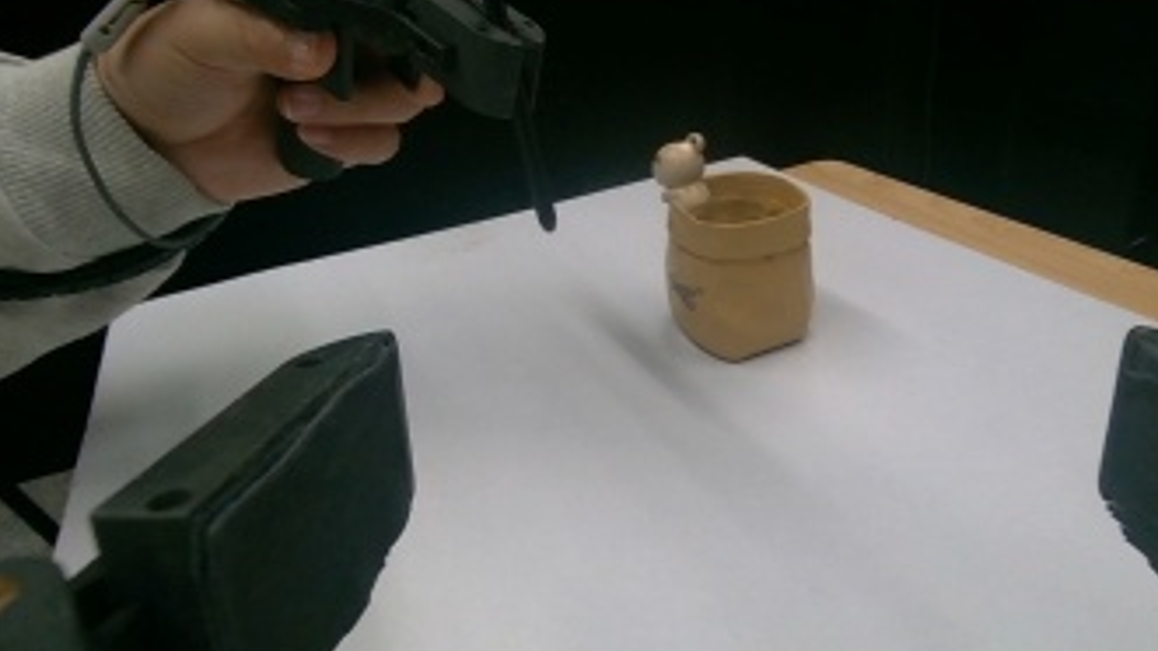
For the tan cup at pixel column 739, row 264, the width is seventy-one millimetres.
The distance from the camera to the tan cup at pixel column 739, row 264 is three hundred sixty-six millimetres.
